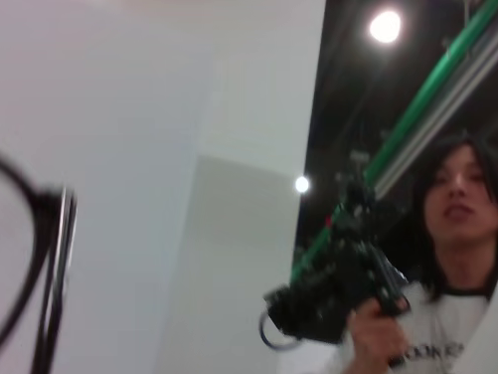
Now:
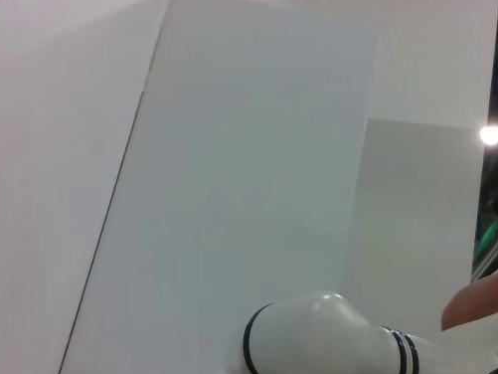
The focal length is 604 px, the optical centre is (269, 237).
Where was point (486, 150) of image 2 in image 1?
[301, 198]
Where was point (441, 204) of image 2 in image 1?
[259, 248]
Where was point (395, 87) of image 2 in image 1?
[218, 125]
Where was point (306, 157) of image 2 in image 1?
[128, 188]
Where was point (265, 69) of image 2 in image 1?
[84, 81]
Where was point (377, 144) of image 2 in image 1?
[198, 182]
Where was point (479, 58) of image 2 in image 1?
[299, 108]
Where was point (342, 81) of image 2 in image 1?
[174, 107]
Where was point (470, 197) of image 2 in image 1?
[286, 243]
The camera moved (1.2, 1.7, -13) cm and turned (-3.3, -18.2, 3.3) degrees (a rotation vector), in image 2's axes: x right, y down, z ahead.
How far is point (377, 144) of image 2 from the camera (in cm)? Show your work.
Same point in image 1: (198, 182)
Lens distortion: small
With the camera's turn undone = (198, 182) rotated by (3.3, 18.2, -3.3) degrees = (388, 144)
Shift in x = 388 - 377 = 11 px
Pixels from centre = 388 - 269 = 119 px
Depth = (focal length * move right - pixels from centre * move ahead) / shift = (604 * 1.2 - 119 * (-13)) / 11 = (724.8 - (-1547)) / 11 = 2271.8 / 11 = 206.5 cm
